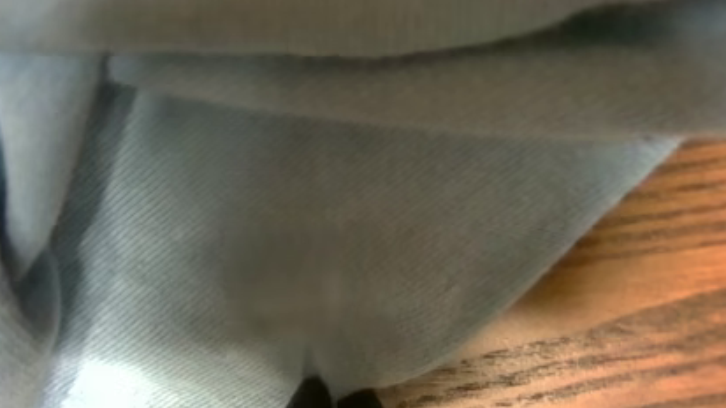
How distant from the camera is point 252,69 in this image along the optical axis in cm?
7.2

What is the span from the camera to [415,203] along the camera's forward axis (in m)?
0.081

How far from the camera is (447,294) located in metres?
0.085

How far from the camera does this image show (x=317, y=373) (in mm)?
92

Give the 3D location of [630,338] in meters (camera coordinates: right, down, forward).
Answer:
(0.040, 0.020, 0.088)

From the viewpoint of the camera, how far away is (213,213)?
82 mm

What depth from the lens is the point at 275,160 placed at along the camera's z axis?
79mm

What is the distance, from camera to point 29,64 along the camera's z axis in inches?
2.67

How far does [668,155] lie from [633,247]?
14 millimetres

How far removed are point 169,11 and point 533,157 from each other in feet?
0.162

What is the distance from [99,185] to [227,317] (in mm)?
28

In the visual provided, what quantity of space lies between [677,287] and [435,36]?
5.2 cm

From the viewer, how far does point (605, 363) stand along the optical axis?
3.54 inches

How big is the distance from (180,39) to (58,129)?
2.1 cm

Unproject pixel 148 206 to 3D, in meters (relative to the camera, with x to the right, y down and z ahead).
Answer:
(-0.032, 0.000, 0.082)

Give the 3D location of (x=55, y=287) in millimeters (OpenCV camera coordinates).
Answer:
(-47, 13, 85)

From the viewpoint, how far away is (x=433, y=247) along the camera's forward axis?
8.3 centimetres

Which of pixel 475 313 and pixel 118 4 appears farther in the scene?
pixel 475 313

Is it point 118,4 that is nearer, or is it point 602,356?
point 118,4

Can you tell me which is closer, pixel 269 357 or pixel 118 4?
pixel 118 4
